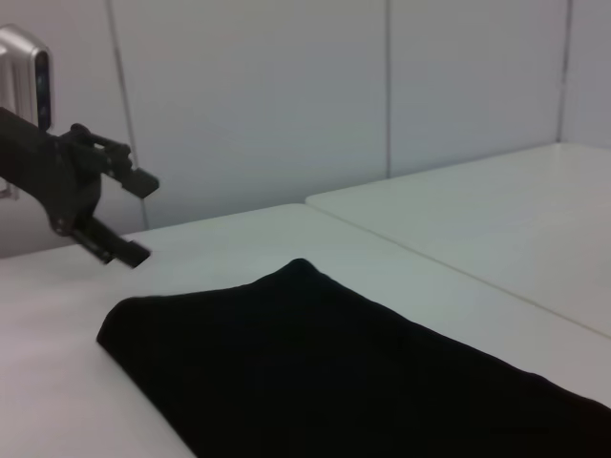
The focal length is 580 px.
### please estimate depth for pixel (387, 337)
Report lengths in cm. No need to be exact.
46

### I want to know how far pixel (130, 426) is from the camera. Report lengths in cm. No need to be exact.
37

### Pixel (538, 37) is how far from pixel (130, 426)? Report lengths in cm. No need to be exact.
96

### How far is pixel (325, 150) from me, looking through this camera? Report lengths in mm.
906

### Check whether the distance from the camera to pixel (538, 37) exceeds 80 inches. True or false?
false

